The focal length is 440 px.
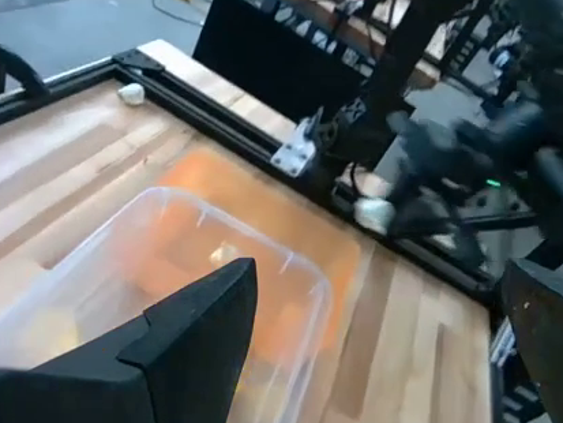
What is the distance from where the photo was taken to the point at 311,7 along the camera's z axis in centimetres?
160.1

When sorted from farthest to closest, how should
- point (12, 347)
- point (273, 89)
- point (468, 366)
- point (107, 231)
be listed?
point (273, 89)
point (468, 366)
point (12, 347)
point (107, 231)

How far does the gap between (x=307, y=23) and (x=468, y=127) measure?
1399 millimetres

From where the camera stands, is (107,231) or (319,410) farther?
(319,410)

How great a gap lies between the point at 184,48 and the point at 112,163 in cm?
229.3

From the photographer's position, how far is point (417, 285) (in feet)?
2.23

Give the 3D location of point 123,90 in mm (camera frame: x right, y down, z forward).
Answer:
(-237, -184, 707)

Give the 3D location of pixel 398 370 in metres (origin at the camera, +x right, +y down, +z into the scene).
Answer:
(0.151, 0.204, 0.554)

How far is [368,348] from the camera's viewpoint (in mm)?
561

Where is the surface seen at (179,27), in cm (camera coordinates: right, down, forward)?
(-62.4, -114.0, 283.3)

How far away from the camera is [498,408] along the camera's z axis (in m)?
0.57

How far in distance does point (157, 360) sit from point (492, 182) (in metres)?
0.39

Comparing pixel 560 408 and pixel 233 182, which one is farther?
pixel 233 182

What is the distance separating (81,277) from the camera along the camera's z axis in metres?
0.48

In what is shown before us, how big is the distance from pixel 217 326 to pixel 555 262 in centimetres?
69.6

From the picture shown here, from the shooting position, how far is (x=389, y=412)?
0.51m

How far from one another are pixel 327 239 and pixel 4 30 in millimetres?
2147

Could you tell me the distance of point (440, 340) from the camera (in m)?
0.62

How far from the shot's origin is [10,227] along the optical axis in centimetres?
49.3

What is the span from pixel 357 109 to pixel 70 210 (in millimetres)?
384

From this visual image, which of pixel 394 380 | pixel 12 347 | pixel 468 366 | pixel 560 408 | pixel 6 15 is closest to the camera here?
pixel 560 408

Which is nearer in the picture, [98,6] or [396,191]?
[396,191]

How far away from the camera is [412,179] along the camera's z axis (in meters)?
0.42
